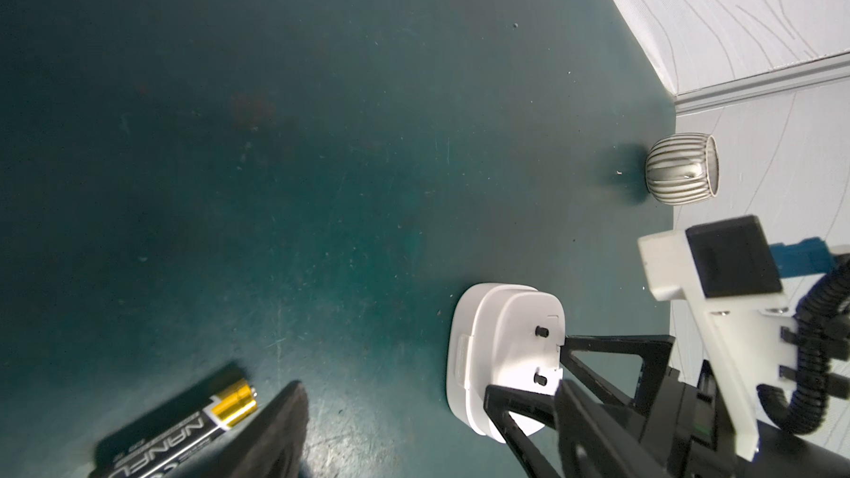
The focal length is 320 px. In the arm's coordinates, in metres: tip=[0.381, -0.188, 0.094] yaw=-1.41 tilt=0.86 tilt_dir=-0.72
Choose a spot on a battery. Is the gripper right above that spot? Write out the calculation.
Battery: at (167, 444)
Spot straight below the gripper: (321, 339)
Error right in the image ≈ -0.058 m
Error up in the image ≈ -0.021 m
Image right, in the arm's axes = (cos(yaw), sin(yaw)) = (cos(-1.41), sin(-1.41)) = (0.160, -0.987)
Image up, in the arm's axes = (-sin(yaw), cos(yaw)) = (0.987, 0.160)
Move = error right × image right + error up × image up = -0.058 × (0.160, -0.987) + (-0.021) × (0.987, 0.160) = (-0.030, 0.054) m
New position = tip + move = (0.381, -0.188) + (-0.030, 0.054) = (0.351, -0.134) m
Distance to move = √((-0.030)² + 0.054²) = 0.062 m
Lined up (within 0.02 m)? 0.062 ≥ 0.02, so no
